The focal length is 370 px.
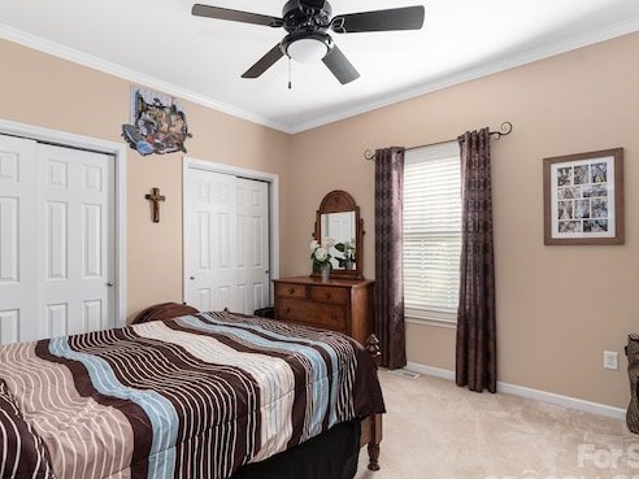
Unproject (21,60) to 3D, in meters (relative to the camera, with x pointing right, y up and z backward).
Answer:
(-2.12, 1.27, -2.51)

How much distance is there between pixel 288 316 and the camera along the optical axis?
3929 millimetres

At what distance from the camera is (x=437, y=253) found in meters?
3.56

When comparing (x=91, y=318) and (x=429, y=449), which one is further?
(x=91, y=318)

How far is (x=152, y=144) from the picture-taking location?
3.27 metres

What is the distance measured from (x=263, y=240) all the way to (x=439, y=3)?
2939 mm

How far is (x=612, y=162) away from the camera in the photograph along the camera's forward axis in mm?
2717

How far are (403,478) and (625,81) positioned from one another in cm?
295

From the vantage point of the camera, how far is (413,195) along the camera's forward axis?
3.71 metres

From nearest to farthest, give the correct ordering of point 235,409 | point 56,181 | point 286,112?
1. point 235,409
2. point 56,181
3. point 286,112

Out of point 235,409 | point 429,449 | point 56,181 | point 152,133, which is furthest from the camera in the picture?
point 152,133

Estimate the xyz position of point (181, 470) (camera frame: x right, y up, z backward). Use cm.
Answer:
(-44, -73, -113)

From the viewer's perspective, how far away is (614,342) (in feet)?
8.88

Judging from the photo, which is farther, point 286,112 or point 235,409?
point 286,112

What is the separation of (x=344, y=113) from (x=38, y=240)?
315cm

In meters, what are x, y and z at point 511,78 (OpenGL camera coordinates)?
(1.54, 1.31, -3.14)

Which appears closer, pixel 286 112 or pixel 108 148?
pixel 108 148

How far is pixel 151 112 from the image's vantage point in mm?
3263

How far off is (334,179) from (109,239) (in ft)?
7.84

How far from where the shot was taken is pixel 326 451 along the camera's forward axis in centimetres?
171

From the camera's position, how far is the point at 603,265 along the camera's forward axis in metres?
2.75

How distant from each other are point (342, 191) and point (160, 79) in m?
2.10

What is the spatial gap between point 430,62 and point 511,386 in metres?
2.72
